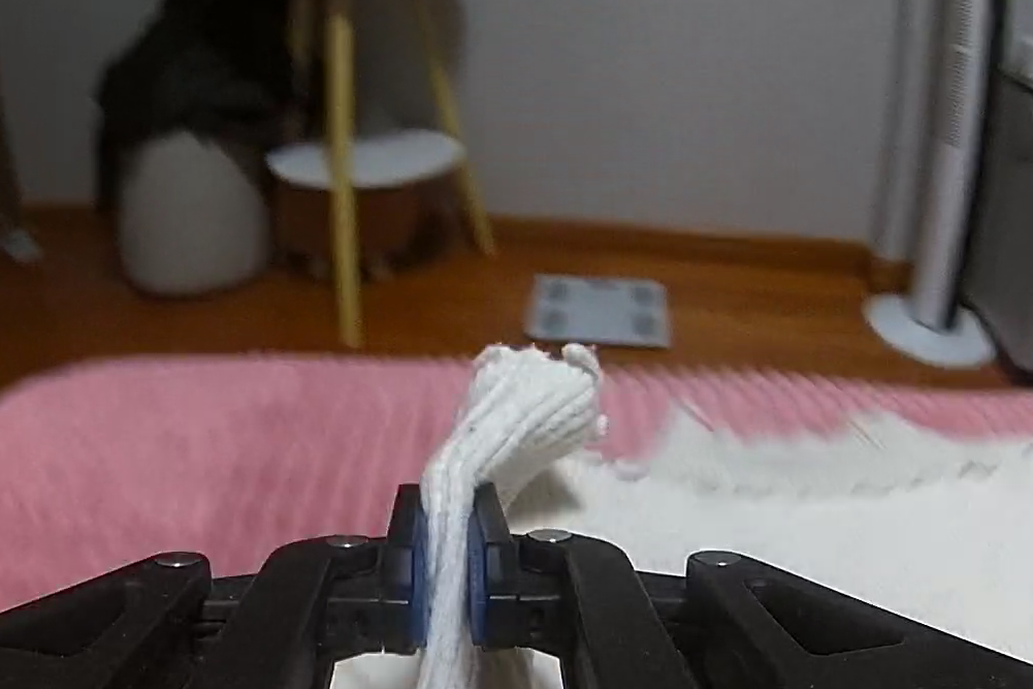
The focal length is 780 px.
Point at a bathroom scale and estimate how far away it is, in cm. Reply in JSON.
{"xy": [602, 311], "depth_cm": 147.2}
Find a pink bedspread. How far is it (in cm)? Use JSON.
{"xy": [44, 512], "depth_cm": 29.7}
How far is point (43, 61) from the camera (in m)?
1.844
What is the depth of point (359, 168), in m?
1.433
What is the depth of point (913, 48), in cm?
128.7
